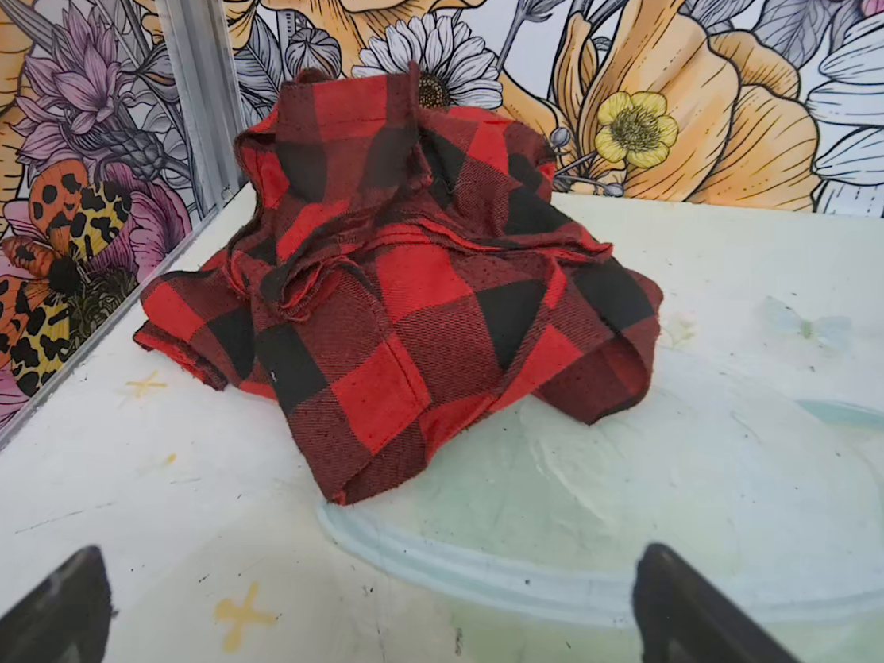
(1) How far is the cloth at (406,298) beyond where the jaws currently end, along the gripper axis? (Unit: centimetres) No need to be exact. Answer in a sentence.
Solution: The forward offset of the cloth from the gripper's fingertips along the approach axis is 14 cm.
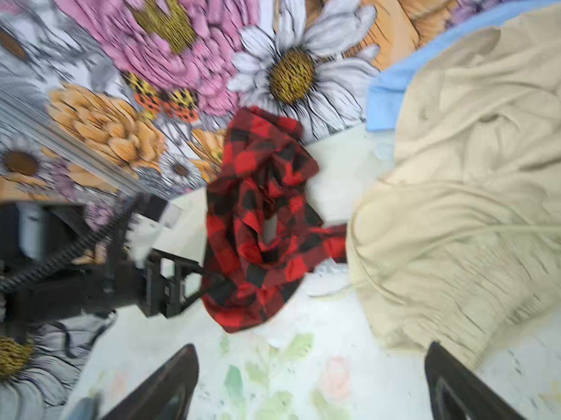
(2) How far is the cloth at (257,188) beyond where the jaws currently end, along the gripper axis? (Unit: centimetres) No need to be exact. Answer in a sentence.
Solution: The forward offset of the cloth at (257,188) from the gripper's fingertips along the approach axis is 35 cm.
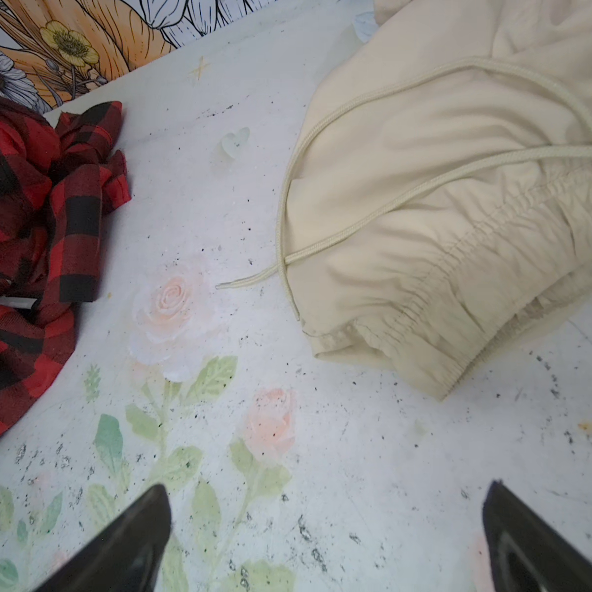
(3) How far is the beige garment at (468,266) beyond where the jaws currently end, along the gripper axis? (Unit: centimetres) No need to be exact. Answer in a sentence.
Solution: The forward offset of the beige garment at (468,266) from the gripper's fingertips along the approach axis is 10 cm.
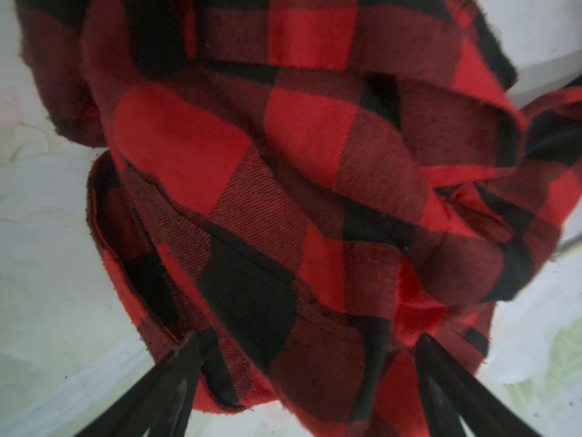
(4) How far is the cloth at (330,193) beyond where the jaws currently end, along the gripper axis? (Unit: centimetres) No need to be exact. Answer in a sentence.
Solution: The forward offset of the cloth from the gripper's fingertips along the approach axis is 4 cm.
